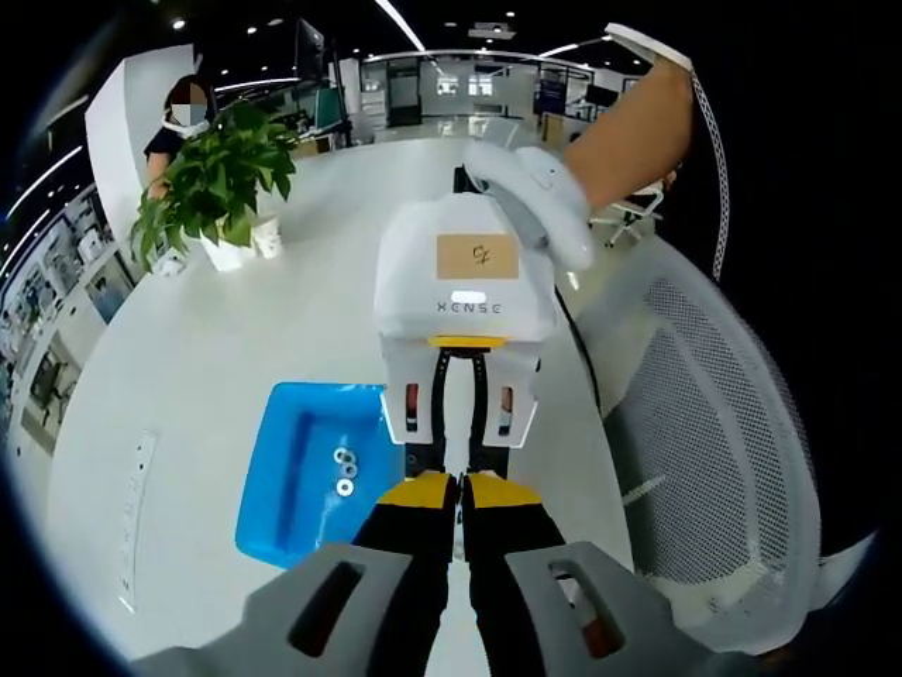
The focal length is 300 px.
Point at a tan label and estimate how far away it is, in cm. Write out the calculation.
Position in the image: (468, 257)
Edge pixels: (437, 256), (517, 256)
Size in pixels = 517 − 437 = 80 px
Actual size ≈ 2.6 cm
Depth = focal length × actual size ÷ size in pixels = 300 × 2.6 ÷ 80 = 9.8 cm
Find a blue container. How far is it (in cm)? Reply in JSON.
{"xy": [292, 511], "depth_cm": 21.0}
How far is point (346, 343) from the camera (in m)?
0.354
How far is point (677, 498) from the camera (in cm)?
19.2
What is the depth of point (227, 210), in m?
0.376
